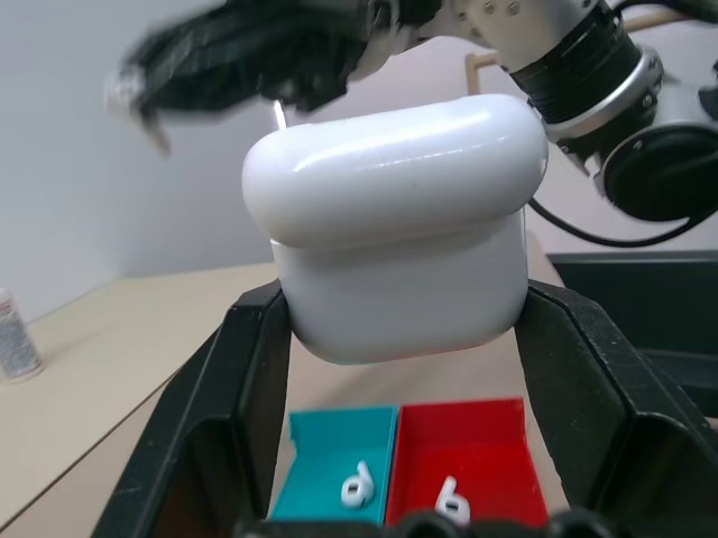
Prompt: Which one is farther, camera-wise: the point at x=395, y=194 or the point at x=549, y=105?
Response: the point at x=549, y=105

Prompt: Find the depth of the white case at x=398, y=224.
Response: 73 millimetres

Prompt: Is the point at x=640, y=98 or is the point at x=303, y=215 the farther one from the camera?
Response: the point at x=640, y=98

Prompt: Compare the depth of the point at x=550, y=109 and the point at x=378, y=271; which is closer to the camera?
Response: the point at x=378, y=271

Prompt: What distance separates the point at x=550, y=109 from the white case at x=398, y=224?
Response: 227 millimetres

